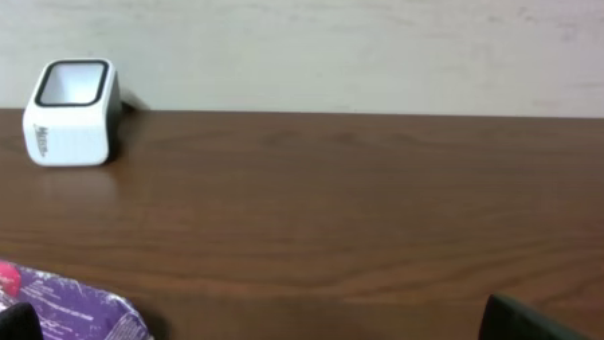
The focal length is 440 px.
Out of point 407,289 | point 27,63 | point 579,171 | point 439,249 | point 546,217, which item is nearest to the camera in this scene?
point 407,289

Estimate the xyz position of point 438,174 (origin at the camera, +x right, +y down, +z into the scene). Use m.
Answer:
(0.144, 0.005, 0.484)

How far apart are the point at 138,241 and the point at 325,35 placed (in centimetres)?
35.2

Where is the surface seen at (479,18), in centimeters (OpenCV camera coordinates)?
(21.7, -18.7, 56.8)

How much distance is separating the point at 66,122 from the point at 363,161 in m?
0.320

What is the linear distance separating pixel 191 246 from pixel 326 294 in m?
0.118

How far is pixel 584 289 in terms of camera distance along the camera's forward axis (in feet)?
1.131

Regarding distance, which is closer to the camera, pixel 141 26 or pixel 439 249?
pixel 439 249

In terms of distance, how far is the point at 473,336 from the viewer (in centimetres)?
29.8

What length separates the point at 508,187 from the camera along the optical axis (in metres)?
0.467

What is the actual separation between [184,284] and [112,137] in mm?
226

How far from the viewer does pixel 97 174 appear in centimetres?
44.4

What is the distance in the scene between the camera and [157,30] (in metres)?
0.543

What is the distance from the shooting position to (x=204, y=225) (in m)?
0.380

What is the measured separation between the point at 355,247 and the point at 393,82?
305mm

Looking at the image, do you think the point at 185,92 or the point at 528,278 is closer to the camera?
the point at 528,278

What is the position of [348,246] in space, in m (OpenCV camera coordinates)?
(0.038, 0.064, 0.368)

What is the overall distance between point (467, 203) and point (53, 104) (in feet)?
1.421

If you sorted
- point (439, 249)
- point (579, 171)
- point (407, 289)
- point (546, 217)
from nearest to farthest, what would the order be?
1. point (407, 289)
2. point (439, 249)
3. point (546, 217)
4. point (579, 171)

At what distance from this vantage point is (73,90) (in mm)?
459

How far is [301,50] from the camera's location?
570mm

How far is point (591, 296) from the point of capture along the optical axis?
0.340m

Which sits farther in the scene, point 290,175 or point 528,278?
point 290,175
